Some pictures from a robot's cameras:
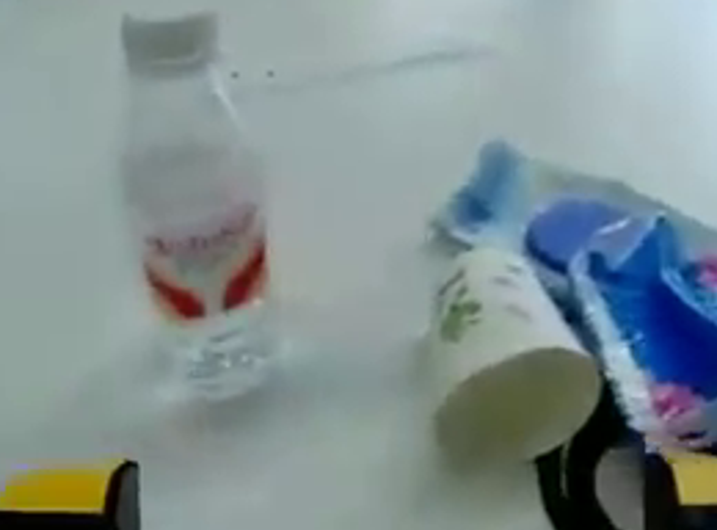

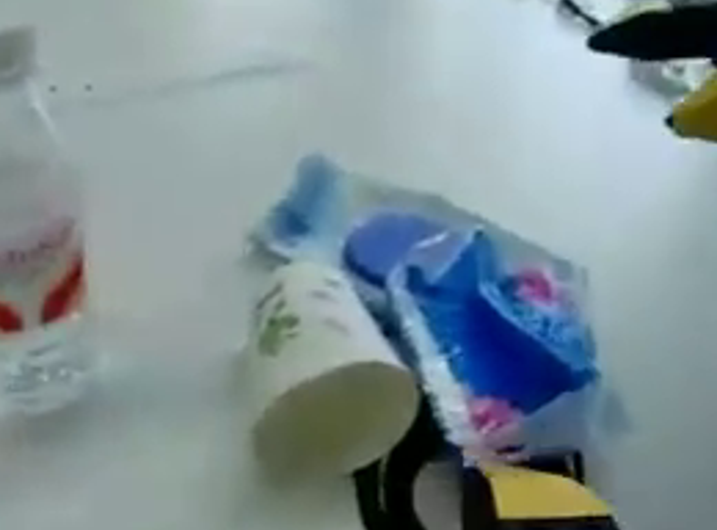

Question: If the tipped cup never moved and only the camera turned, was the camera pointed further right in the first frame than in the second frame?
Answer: no

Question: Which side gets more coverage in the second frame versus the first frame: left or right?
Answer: right

